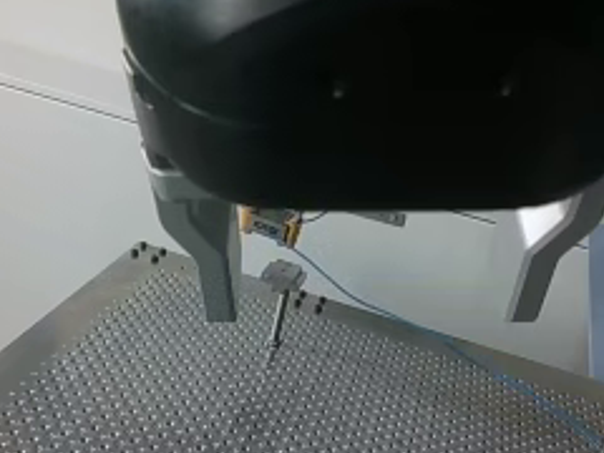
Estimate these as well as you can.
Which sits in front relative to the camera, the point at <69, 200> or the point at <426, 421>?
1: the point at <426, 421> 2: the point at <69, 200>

1

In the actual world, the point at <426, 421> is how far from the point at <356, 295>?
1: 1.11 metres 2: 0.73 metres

2

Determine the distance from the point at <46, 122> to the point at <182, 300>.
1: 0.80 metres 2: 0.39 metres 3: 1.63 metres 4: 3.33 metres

1

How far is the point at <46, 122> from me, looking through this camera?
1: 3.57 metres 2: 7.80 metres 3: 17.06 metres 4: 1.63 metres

4

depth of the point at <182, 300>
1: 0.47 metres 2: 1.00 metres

2

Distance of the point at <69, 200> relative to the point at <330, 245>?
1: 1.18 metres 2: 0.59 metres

2

